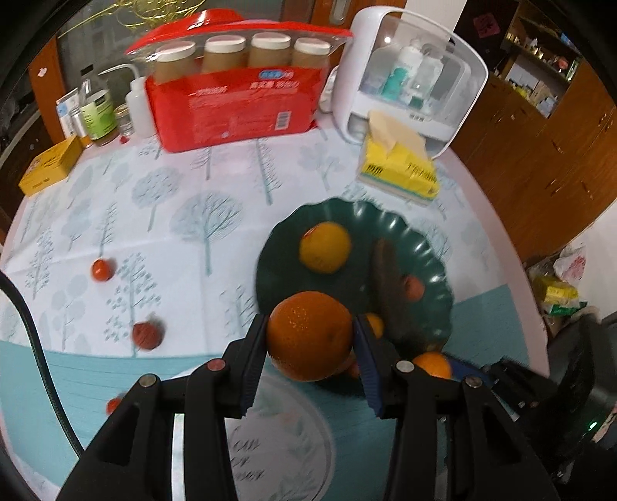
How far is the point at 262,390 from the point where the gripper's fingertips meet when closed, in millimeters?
131

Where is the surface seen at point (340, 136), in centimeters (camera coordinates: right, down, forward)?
(6.8, -25.1, 42.8)

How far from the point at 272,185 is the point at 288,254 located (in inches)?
4.94

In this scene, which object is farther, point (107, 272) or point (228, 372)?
point (107, 272)

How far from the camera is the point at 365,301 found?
0.266m

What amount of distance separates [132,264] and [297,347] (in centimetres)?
25.8

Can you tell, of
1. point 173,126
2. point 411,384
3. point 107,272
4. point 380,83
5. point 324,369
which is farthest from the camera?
point 380,83

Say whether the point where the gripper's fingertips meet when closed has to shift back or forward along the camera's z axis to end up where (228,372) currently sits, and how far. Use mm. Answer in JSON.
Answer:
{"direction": "back", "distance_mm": 55}

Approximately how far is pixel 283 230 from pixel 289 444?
236 mm

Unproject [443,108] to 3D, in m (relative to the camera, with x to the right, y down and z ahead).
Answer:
(0.266, -0.297, 0.334)

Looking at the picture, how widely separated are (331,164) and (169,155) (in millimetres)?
285

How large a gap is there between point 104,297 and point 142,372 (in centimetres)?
10.8

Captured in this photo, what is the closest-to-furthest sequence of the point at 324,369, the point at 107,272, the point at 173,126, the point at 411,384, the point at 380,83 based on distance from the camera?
the point at 411,384 < the point at 324,369 < the point at 107,272 < the point at 173,126 < the point at 380,83

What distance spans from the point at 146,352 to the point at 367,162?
38.7 cm

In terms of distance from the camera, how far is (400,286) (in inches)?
9.85

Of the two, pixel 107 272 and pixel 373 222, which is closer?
pixel 107 272

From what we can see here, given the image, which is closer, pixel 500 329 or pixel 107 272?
pixel 107 272

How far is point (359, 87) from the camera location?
0.308 m

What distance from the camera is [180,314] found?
22.8cm

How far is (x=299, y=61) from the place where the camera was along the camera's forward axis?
0.864 feet

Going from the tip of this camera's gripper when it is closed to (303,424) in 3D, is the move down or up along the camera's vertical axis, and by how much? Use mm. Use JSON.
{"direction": "down", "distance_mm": 130}

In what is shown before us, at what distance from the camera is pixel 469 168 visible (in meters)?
1.537

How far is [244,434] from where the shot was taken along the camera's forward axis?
18.4 cm

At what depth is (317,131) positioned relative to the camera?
42.3 centimetres

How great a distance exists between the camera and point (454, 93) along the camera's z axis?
0.303 meters

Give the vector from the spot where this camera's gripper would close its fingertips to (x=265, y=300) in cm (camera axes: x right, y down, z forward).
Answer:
(-4.1, 0.4, 9.9)

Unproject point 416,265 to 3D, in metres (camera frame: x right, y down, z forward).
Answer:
(0.147, 0.006, 0.295)
